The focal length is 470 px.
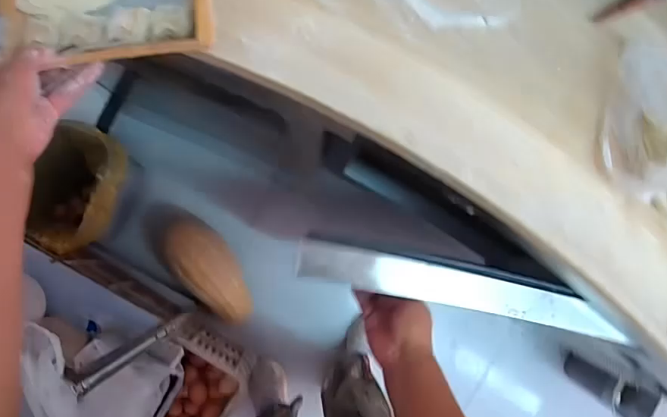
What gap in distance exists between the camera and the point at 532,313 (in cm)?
54.0

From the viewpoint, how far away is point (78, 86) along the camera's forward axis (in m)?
0.348

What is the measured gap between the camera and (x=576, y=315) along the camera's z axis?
542 millimetres

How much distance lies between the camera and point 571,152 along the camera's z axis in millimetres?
445

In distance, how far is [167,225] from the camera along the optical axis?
1.184 meters

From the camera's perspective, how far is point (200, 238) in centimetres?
115.5

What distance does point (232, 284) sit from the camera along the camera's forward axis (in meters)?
1.116

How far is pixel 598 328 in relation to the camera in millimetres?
544

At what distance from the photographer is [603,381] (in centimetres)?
105.4

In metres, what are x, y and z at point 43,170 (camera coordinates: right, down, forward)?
(-0.649, -0.121, 0.922)
